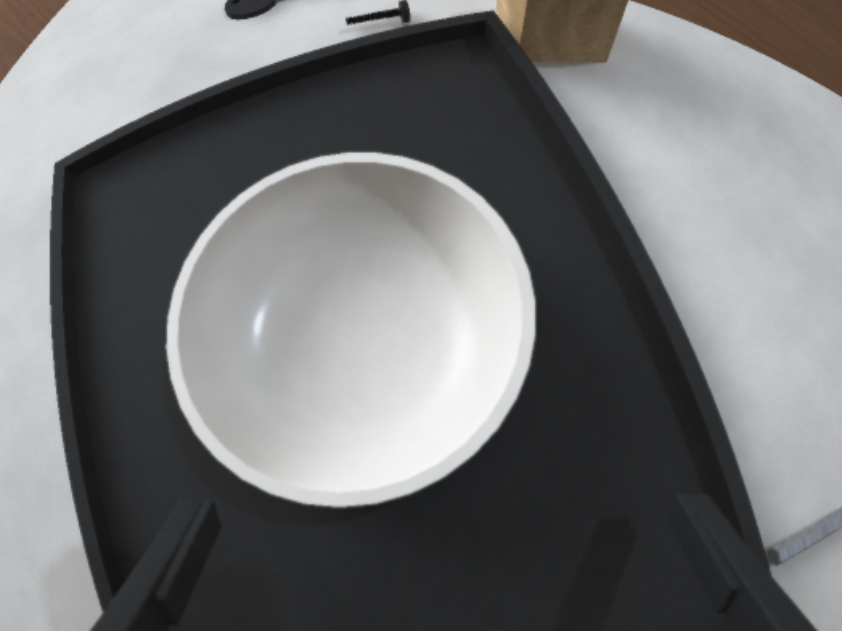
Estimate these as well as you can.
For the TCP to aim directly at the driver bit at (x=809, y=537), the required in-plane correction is 4 in to the right and 1 in down.
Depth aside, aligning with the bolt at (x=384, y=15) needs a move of 1 in to the left and 5 in up.
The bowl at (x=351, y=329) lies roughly 2 in from the fingertips.
